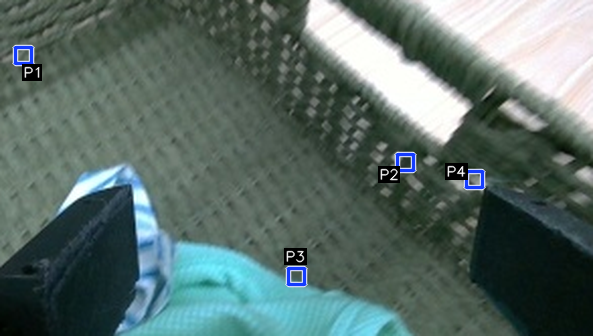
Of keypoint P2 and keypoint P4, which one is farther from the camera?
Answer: keypoint P2
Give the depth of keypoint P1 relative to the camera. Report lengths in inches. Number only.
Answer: 11
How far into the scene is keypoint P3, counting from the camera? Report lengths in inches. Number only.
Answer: 8
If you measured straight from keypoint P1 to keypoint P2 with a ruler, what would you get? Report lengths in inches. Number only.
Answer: 10
